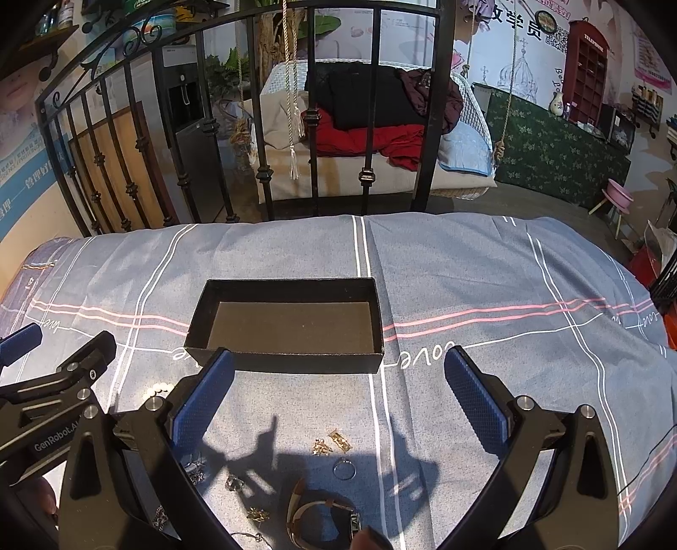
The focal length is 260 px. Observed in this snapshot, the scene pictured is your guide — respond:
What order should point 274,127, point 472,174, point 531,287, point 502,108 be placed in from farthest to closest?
point 502,108 → point 274,127 → point 472,174 → point 531,287

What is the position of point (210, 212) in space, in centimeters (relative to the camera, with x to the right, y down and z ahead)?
(-69.4, -34.7, 126.5)

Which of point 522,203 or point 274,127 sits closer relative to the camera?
point 274,127

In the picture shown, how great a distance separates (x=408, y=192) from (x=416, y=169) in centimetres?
11.5

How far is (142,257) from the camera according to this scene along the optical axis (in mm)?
365

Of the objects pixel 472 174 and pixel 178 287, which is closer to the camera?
pixel 178 287

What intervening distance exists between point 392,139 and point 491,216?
0.716 metres

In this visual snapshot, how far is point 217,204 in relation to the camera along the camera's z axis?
4.377ft

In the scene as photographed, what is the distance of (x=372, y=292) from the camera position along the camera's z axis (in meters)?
0.291

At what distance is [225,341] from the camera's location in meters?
0.274

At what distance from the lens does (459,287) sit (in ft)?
1.009

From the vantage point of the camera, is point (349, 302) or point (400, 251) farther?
point (400, 251)

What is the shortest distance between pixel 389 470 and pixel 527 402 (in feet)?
0.577

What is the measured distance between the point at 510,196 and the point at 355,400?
1.915 meters

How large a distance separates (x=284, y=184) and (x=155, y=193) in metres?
0.537

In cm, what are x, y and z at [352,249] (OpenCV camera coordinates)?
(2.1, -3.8, 36.7)

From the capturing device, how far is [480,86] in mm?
1346

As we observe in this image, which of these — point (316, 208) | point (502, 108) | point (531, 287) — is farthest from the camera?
point (502, 108)

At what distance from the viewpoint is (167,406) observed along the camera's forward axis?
0.063 meters

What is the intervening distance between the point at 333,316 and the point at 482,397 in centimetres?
23.4

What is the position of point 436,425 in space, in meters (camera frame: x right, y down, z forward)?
(0.093, 0.141, 0.205)

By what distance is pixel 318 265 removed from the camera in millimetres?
351

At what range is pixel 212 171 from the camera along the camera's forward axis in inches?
47.72
